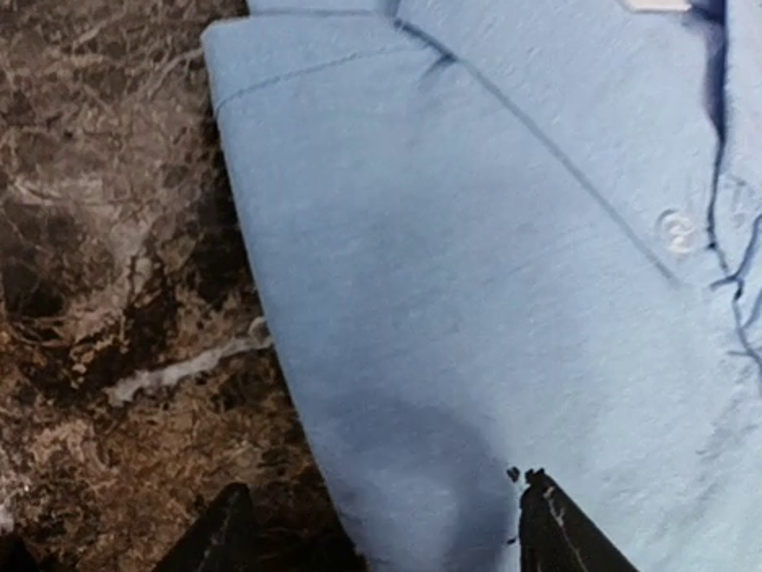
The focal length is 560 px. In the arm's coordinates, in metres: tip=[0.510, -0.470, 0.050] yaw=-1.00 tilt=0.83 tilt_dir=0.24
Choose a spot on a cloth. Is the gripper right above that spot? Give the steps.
Cloth: at (556, 233)
Where the gripper would land: (389, 506)
Gap right in the picture ≈ 0.040 m
Gap up in the picture ≈ 0.054 m
Picture right, in the arm's axes = (cos(yaw), sin(yaw)) = (cos(-1.00), sin(-1.00)) = (0.540, -0.841)
Picture up, in the arm's axes = (-sin(yaw), cos(yaw)) = (0.841, 0.540)
Move = gap right · picture right + gap up · picture up = 0.040 · (0.540, -0.841) + 0.054 · (0.841, 0.540) = (0.067, -0.004) m
New position = tip + move = (0.510, -0.470) + (0.067, -0.004) = (0.577, -0.474) m
Length of the move = √(0.067² + (-0.004)²) = 0.067 m
Lined up (within 0.02 m)? 0.067 ≥ 0.02, so no
